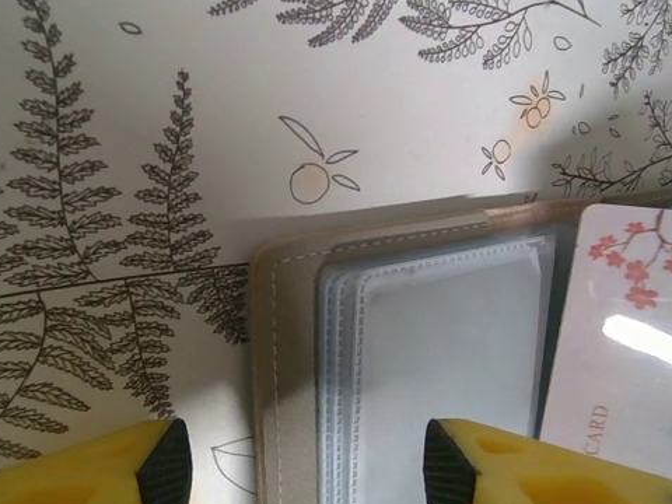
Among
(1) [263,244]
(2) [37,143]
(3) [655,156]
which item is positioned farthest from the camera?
(3) [655,156]

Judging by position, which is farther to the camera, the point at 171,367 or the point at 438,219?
the point at 438,219

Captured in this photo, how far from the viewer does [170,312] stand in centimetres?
9.4

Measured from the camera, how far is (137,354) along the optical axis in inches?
3.63

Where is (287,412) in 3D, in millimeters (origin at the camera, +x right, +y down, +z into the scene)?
(-10, 32, 109)

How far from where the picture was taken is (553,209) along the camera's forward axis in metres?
0.140

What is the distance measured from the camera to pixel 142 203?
0.285 ft

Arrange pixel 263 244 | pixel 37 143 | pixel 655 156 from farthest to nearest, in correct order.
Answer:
pixel 655 156
pixel 263 244
pixel 37 143

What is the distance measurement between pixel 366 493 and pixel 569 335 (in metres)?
0.060

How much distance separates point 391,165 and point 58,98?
0.209ft

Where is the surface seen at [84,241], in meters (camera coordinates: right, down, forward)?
(-0.040, -0.002, 0.083)

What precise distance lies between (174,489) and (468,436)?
0.150 feet

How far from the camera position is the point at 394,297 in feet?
0.365

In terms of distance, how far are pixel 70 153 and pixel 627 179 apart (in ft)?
0.489

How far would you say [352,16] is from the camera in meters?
0.100

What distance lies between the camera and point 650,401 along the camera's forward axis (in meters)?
0.132

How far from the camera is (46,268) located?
0.081 meters

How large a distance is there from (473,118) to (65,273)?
90mm

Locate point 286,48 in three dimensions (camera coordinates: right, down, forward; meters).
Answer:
(-0.009, -0.036, 0.095)

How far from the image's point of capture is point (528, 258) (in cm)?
13.2

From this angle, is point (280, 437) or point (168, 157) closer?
point (168, 157)

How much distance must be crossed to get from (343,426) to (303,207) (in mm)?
46

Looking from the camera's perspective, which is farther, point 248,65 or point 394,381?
point 394,381
